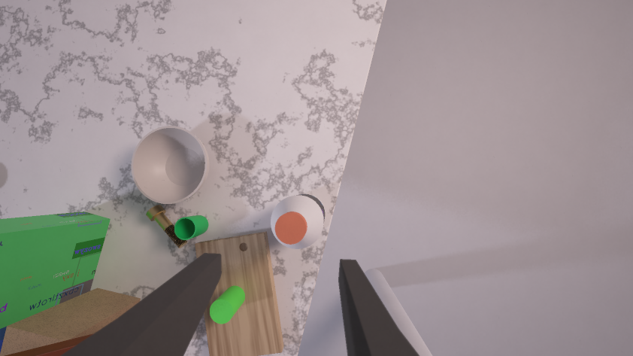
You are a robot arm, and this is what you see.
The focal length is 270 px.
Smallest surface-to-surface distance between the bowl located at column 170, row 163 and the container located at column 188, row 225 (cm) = 2cm
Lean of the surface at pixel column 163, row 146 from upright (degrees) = 39 degrees
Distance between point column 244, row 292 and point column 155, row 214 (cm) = 18cm
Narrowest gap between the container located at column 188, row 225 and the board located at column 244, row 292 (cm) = 1cm
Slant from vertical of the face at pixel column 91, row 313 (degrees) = 0 degrees
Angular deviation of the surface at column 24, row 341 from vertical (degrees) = 90 degrees
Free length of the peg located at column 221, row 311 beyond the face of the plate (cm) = 5cm
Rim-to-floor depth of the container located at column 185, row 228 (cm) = 4cm
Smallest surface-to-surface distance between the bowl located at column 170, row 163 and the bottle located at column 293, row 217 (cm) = 12cm
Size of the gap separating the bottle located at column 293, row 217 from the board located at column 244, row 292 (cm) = 4cm
